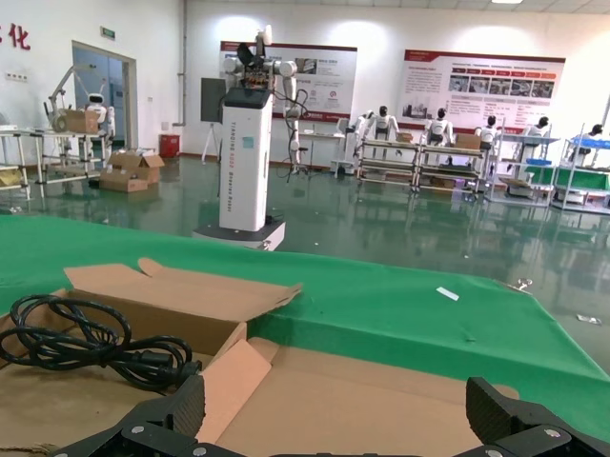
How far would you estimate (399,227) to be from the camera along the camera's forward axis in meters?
4.05

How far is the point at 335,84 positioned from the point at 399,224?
328.1cm

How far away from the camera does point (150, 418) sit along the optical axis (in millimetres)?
115

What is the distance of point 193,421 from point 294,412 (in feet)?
0.82

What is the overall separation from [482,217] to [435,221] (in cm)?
81.1

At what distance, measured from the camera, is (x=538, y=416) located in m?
0.11

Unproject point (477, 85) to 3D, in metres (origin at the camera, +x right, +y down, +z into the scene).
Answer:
(2.755, -2.351, 5.972)

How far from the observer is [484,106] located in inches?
238.01

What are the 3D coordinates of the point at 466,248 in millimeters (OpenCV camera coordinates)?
(1519, 164, 3547)

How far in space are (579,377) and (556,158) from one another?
6.36 meters

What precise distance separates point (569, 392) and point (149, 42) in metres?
7.17

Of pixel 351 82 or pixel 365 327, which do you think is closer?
pixel 365 327

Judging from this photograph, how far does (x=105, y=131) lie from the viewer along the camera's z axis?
5040mm

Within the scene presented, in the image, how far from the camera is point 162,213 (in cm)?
392.4

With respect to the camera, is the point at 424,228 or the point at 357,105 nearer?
the point at 424,228

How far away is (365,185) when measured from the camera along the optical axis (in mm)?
6013

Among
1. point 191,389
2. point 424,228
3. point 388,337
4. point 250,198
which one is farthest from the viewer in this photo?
point 424,228

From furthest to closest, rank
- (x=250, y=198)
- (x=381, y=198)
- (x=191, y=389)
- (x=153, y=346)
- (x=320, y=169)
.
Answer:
(x=320, y=169), (x=381, y=198), (x=250, y=198), (x=153, y=346), (x=191, y=389)

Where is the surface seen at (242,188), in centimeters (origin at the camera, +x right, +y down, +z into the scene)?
(-44.5, -29.5, 258.0)

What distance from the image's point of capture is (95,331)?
0.43m

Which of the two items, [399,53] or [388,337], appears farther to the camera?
[399,53]

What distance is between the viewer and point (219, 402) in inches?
12.90

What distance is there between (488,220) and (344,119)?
2954 millimetres
